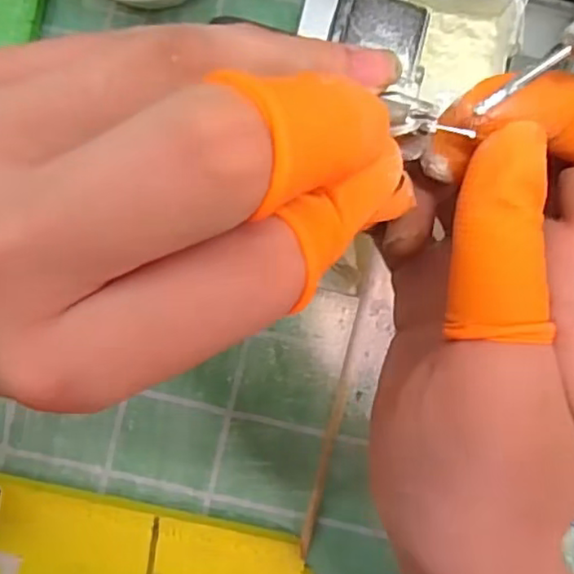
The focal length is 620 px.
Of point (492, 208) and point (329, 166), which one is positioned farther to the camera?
point (492, 208)

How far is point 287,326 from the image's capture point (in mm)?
285

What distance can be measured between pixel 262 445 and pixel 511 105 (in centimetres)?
19.3

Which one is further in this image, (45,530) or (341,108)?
(45,530)

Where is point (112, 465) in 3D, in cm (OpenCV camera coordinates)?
(-8.0, 8.1, 27.8)

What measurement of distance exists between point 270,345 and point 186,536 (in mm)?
90

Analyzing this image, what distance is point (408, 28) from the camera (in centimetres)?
16.3

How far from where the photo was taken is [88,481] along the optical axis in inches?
10.89

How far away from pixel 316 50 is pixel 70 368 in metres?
0.08

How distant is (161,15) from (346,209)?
19.9 cm

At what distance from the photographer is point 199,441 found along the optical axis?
283 millimetres

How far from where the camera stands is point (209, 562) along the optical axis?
267mm

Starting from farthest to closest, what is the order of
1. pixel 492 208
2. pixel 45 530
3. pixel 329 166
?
pixel 45 530 → pixel 492 208 → pixel 329 166

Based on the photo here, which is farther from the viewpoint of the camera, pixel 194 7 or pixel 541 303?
pixel 194 7

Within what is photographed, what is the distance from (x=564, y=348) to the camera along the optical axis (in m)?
0.14

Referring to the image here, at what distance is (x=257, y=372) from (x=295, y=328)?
0.087ft

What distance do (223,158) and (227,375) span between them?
0.20m

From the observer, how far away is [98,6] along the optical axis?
0.28 m

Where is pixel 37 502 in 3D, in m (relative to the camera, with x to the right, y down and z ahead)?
(-0.107, 0.091, 0.260)

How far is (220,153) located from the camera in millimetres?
87

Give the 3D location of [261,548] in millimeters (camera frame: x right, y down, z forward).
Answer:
(-12, 113, 270)

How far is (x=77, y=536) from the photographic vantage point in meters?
0.26

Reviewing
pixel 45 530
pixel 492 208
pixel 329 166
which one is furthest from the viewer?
pixel 45 530
